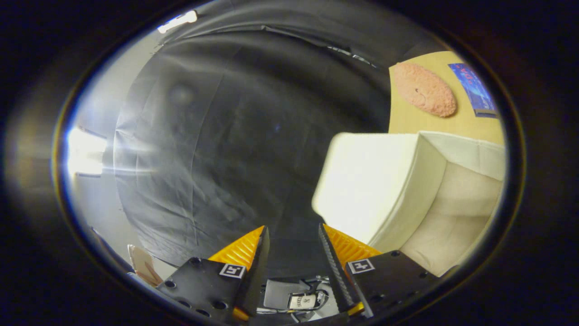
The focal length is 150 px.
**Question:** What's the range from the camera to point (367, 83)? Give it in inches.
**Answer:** 19.1 inches.

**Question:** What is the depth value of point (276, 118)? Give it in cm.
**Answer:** 48.5 centimetres.

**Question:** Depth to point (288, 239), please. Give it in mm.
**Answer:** 597 millimetres.

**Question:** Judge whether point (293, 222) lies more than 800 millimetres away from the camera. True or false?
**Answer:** False.

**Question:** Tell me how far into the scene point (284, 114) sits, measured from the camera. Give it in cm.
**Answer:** 48.5 centimetres.

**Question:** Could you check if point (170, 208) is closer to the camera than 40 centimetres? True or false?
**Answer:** False.

